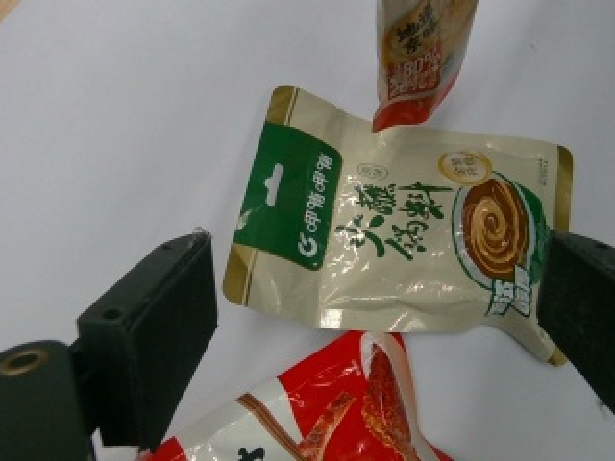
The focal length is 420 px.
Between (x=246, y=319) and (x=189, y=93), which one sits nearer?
(x=246, y=319)

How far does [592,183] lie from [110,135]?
295mm

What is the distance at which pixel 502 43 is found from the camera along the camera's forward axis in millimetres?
261

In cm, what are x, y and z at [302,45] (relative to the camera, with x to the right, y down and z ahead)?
(-0.3, -12.4, 27.9)

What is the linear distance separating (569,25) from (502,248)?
16.9 centimetres

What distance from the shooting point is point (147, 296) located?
71mm

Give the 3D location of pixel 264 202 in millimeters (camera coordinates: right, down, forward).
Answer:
(-21, -14, 209)

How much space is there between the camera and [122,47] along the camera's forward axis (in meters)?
0.297

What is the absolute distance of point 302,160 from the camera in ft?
0.743

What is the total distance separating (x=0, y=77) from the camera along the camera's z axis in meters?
0.301

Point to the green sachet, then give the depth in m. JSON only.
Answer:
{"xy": [387, 239], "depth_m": 0.220}

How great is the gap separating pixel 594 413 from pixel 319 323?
14.1 cm

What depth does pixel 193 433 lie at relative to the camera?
0.209m

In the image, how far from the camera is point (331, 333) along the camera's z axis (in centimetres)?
22.1

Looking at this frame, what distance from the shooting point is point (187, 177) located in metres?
0.260

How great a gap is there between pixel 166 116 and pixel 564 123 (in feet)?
0.810

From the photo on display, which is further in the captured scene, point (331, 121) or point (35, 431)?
point (331, 121)

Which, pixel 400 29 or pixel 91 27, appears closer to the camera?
pixel 400 29
